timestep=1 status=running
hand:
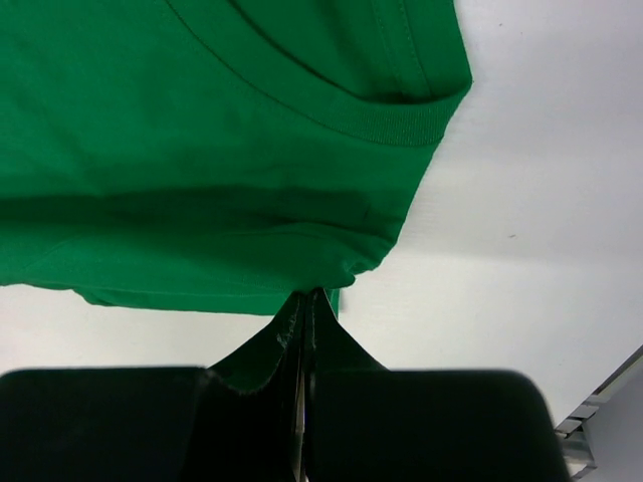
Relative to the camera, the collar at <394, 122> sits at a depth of 6.4 inches.
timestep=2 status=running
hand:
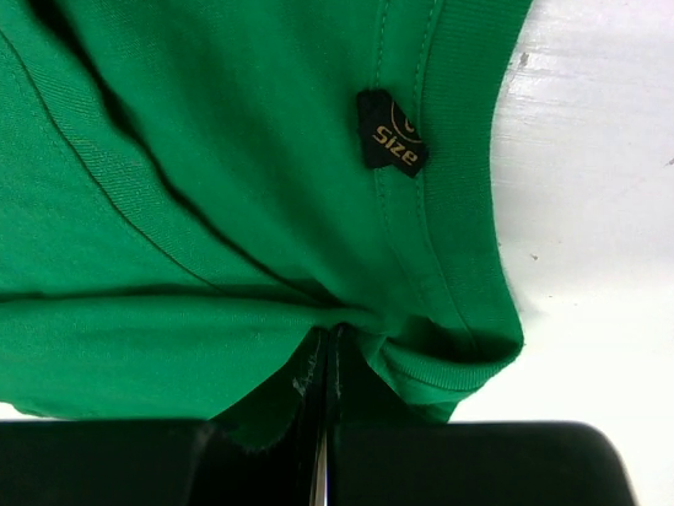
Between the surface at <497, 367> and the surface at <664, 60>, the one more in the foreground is the surface at <664, 60>.
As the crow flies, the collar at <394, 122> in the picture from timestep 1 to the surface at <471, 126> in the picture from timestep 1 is 1.3 inches.
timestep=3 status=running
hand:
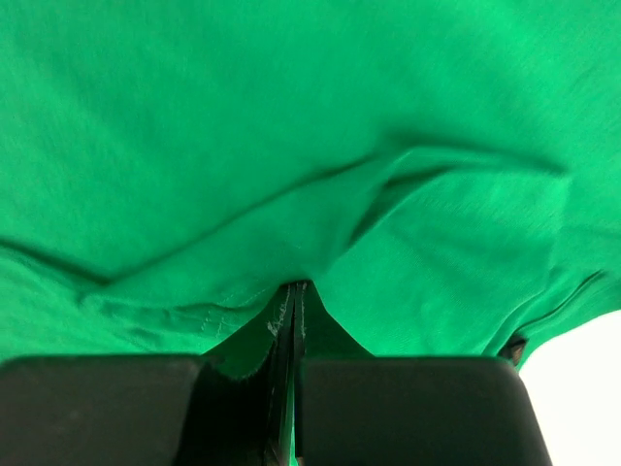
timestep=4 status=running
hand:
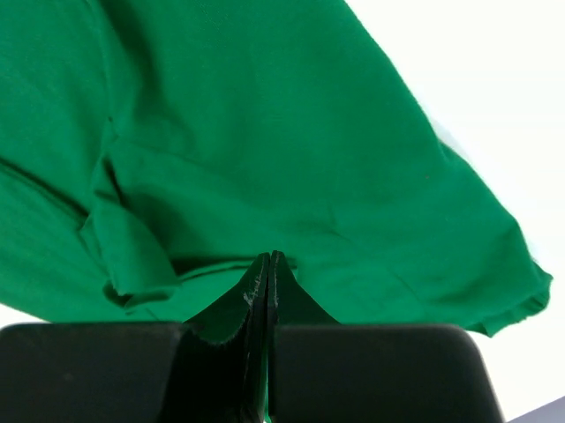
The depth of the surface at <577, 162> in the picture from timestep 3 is 5.8 inches.
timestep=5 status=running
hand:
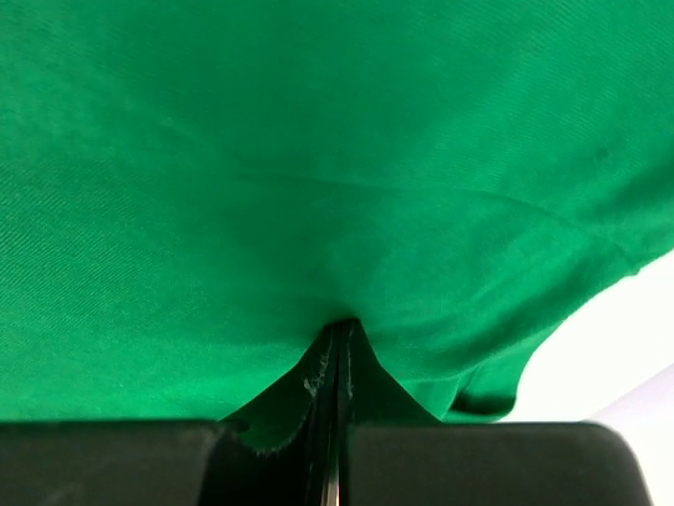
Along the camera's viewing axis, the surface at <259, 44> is 3.4 inches out.
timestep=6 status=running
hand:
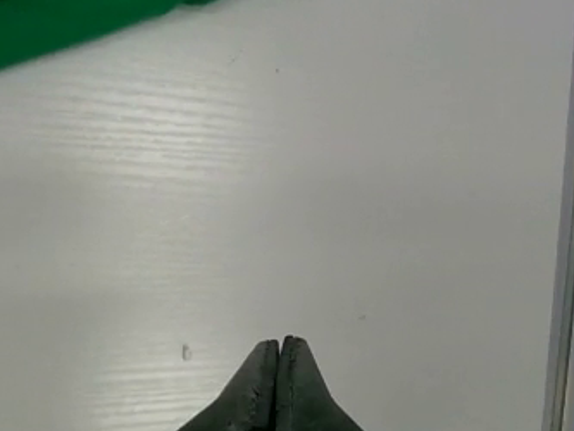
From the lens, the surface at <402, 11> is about 12.5 inches away.
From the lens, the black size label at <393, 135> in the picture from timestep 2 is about 4.2 inches away.
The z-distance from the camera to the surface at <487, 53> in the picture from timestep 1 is 5.8 inches.
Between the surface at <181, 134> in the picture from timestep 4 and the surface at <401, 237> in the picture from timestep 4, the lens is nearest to the surface at <181, 134> in the picture from timestep 4.
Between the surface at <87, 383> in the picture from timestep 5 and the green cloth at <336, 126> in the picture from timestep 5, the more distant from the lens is the surface at <87, 383> in the picture from timestep 5.
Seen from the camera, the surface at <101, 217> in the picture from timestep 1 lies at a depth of 8.4 inches.
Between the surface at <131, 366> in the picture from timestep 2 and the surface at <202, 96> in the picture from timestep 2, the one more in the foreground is the surface at <202, 96> in the picture from timestep 2.
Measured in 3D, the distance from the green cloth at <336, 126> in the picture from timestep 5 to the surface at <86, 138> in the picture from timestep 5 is 1.9 inches.
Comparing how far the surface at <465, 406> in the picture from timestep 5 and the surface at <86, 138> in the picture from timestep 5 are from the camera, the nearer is the surface at <86, 138> in the picture from timestep 5.
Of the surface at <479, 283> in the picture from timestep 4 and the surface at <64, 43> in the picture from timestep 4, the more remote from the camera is the surface at <479, 283> in the picture from timestep 4.
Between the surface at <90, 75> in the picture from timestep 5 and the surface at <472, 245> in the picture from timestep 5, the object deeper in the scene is the surface at <472, 245> in the picture from timestep 5.
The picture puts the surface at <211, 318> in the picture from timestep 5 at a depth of 5.5 inches.
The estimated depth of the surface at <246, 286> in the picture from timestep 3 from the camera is 6.0 inches.
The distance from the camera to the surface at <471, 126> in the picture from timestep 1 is 6.5 inches.
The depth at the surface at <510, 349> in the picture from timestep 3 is 7.9 inches.
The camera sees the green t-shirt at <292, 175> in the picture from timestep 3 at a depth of 5.2 inches.
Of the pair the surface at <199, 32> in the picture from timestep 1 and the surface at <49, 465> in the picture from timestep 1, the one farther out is the surface at <199, 32> in the picture from timestep 1.
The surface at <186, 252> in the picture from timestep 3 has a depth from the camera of 5.6 inches.
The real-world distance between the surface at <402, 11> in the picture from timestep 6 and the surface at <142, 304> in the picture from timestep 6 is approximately 6.9 inches.
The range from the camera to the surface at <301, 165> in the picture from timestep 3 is 5.2 inches.
